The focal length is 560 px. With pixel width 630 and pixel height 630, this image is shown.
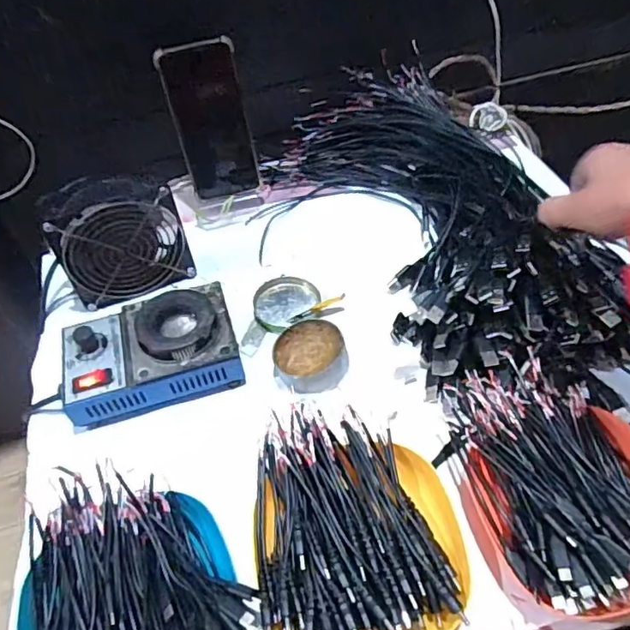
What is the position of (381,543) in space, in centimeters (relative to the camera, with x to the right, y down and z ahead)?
(4.4, 15.2, 37.3)

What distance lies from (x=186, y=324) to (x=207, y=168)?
0.714 ft

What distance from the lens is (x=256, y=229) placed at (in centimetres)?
64.3

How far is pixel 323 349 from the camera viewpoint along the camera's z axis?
1.630 ft

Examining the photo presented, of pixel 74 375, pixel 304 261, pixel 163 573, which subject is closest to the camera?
pixel 163 573

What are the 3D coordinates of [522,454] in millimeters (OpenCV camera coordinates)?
(147, 99, 399)

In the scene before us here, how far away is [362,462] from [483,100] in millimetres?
523

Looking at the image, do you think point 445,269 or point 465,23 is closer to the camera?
point 445,269

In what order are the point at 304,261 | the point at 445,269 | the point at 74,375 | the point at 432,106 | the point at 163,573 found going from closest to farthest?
the point at 163,573 → the point at 74,375 → the point at 445,269 → the point at 304,261 → the point at 432,106

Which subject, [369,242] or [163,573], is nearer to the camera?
[163,573]

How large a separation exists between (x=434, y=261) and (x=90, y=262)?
0.334 m

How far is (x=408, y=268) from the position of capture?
562mm

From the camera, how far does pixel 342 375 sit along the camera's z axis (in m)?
0.491

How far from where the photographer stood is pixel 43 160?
24.97 inches

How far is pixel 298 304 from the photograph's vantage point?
0.558 meters

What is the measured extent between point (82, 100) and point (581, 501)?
1.977ft

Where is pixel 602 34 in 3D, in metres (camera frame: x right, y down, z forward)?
(0.395, -0.386, 0.774)

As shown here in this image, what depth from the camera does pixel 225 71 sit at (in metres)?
0.578

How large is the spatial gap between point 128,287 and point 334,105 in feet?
1.107

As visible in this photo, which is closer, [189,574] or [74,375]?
[189,574]

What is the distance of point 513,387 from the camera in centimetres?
44.0

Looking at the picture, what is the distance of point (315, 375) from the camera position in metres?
0.490

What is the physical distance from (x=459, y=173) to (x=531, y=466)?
13.49 inches
